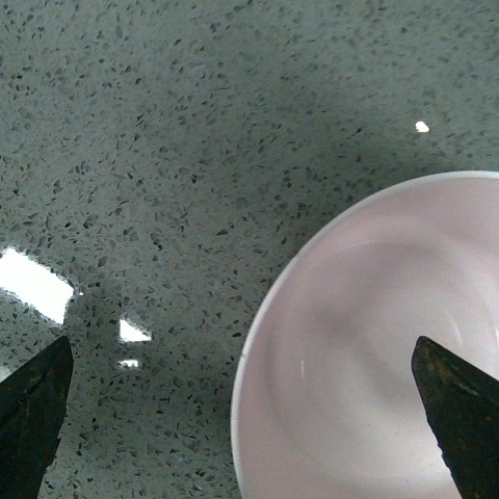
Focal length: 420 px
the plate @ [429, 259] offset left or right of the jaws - 0.066m to the right
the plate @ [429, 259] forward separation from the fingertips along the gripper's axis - 0.039m
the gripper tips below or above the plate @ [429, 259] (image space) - below
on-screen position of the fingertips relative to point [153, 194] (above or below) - below
